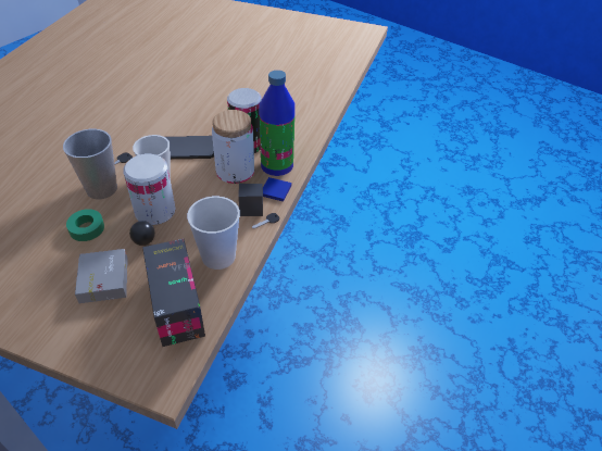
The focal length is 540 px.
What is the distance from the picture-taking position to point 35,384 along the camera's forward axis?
5.593ft

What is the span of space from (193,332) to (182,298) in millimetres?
62

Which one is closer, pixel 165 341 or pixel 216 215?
pixel 165 341

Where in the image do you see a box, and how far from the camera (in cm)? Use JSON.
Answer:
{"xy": [173, 292], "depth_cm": 75.4}

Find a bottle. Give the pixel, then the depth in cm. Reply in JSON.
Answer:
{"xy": [277, 126], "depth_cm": 96.8}

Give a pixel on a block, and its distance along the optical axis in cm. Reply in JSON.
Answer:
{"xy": [251, 199], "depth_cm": 94.3}

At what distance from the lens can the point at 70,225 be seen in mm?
916

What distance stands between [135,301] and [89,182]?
0.858 feet

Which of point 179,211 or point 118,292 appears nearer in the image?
point 118,292

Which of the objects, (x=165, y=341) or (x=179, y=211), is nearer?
(x=165, y=341)

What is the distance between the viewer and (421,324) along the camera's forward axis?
1927mm

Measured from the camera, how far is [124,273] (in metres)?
0.846

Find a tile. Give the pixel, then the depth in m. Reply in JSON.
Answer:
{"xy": [276, 189], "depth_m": 1.013}

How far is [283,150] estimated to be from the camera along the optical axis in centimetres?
101.0

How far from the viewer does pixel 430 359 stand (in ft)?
6.010

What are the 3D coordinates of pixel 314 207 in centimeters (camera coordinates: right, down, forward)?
(5.6, -8.0, 232.3)

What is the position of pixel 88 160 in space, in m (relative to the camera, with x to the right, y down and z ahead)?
(-0.369, -0.113, 0.910)

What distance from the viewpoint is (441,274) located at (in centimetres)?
208.9

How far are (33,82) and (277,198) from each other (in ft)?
2.374

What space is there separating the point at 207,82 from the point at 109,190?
1.409ft

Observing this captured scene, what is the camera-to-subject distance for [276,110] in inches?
37.31
